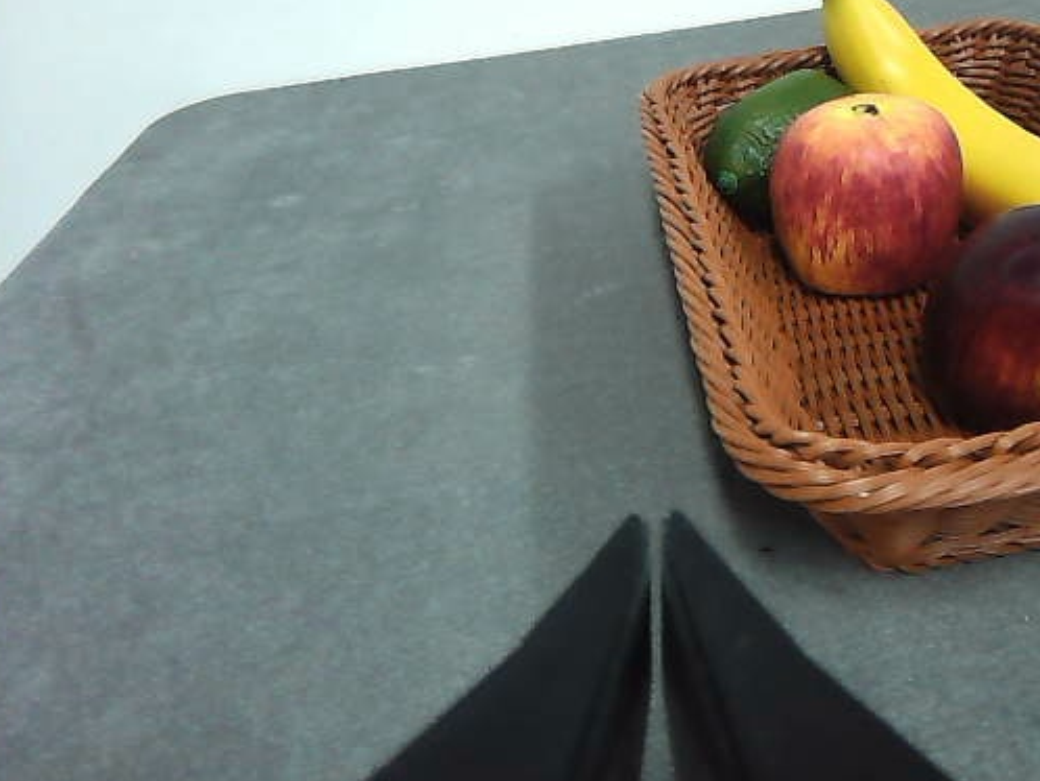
(1) Measure the width of the red-orange apple @ [865, 172] from the image. Use m.
Solution: about 0.066 meters
(2) What is the direct line distance between the red-orange apple @ [865, 172] and the green fruit @ [750, 126] (m)?
Solution: about 0.079 meters
(3) Which is nearer to the camera, would you say: the red-orange apple @ [865, 172] or the green fruit @ [750, 126]?
Solution: the red-orange apple
(4) How far is the banana @ [880, 53] from me, looking through this camera (m)?
Solution: about 0.398 meters
